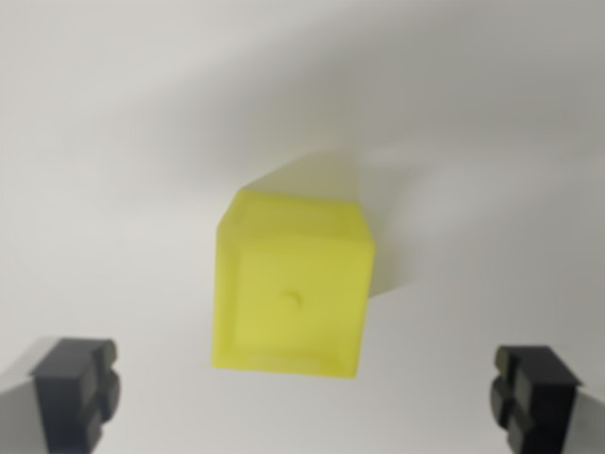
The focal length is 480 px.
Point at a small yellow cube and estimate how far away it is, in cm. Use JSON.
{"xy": [295, 255], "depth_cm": 16.0}
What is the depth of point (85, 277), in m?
0.22
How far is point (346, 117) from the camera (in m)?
0.20
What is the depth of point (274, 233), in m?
0.16
